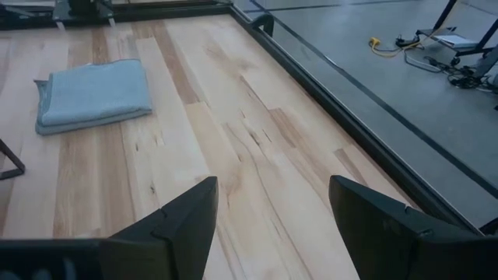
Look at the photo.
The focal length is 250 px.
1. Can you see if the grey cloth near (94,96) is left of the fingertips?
Yes.
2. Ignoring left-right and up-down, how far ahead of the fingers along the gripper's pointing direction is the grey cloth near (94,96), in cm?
29.4
